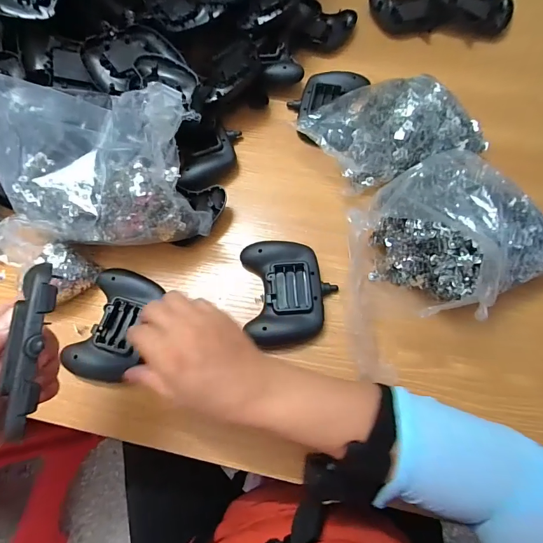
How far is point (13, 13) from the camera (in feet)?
1.403

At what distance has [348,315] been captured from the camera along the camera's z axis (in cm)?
38.4

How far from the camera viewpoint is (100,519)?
3.269 feet

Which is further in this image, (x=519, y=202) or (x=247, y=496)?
(x=247, y=496)

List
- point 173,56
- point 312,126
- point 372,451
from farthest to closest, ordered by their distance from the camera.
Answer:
point 173,56
point 312,126
point 372,451

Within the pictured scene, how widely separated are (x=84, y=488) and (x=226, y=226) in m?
0.995

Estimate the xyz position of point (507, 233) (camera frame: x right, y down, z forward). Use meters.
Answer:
(0.221, -0.036, 0.336)

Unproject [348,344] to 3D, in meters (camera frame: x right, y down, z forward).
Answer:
(0.082, 0.077, 0.378)

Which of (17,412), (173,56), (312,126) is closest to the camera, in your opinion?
(17,412)

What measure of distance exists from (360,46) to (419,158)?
239 millimetres

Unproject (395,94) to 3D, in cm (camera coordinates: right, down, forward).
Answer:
(15.1, -21.6, 43.5)

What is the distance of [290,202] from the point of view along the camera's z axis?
46.1 centimetres

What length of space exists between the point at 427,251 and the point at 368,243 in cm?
6.4

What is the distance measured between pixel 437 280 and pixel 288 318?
0.521 ft

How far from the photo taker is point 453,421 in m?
0.284

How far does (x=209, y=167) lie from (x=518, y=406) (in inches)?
17.16

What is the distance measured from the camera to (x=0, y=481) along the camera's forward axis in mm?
1060

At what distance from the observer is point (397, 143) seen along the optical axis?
43.1 cm

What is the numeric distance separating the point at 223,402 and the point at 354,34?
56.2 centimetres

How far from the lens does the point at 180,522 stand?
0.526 metres

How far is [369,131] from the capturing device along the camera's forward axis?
0.444 meters

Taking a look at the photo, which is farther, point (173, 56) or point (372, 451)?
point (173, 56)

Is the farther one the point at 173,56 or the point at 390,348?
the point at 173,56
